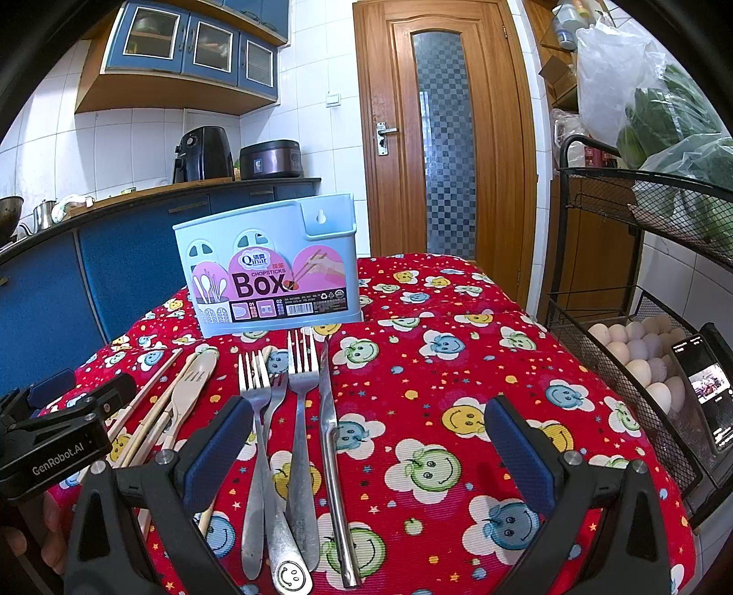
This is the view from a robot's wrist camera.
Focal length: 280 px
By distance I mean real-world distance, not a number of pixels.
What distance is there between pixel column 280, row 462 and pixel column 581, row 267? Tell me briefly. Around 1.01 m, point to point.
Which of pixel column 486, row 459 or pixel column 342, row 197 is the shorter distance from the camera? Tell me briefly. Going with pixel column 486, row 459.
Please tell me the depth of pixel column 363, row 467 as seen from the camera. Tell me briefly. 0.14 m.
